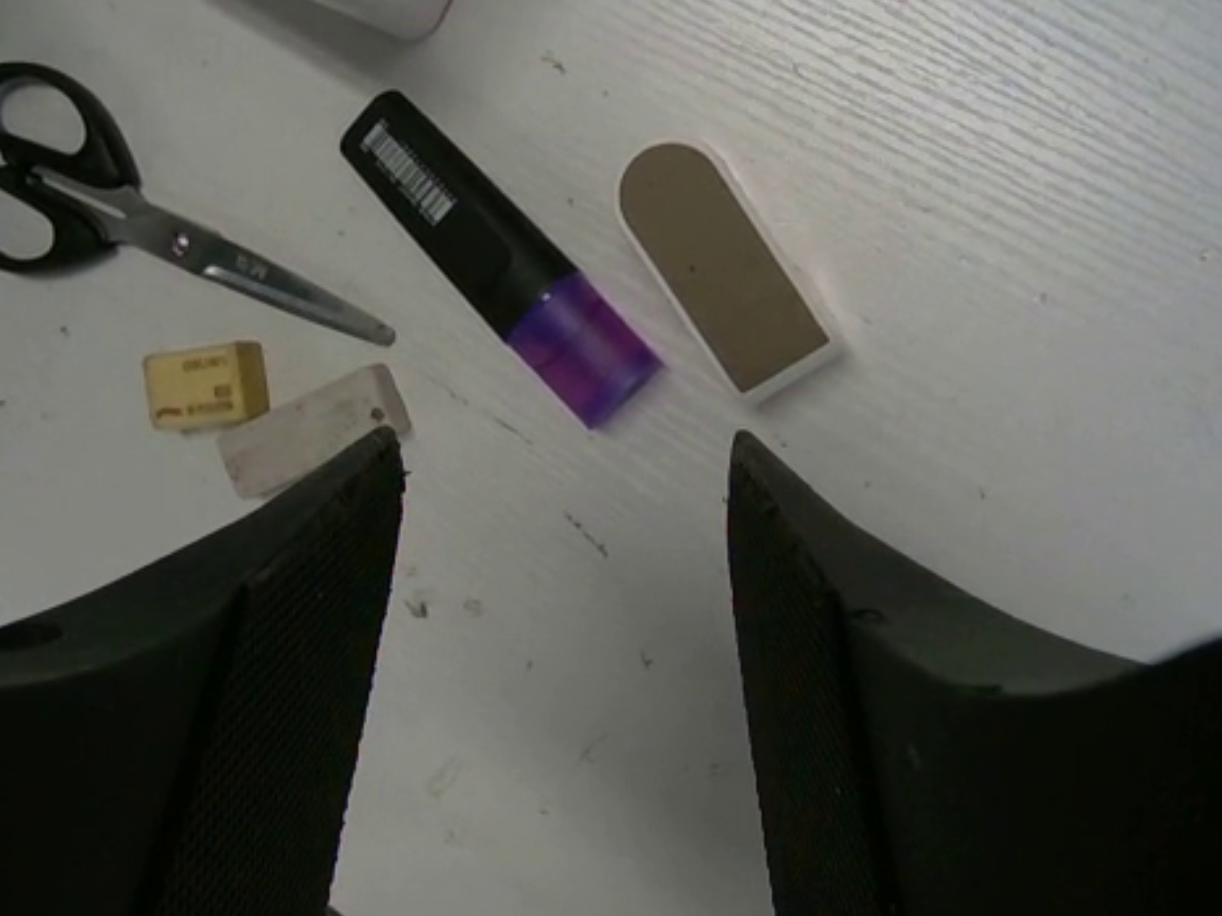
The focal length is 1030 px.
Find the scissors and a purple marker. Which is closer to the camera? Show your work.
Scissors: pixel (95, 208), depth ≈ 30.9 cm
Purple marker: pixel (508, 270), depth ≈ 26.4 cm
Depths: 26.4 < 30.9
Closer to the camera: purple marker
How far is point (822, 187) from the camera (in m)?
0.256
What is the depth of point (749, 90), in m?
0.260
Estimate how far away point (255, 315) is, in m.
0.301
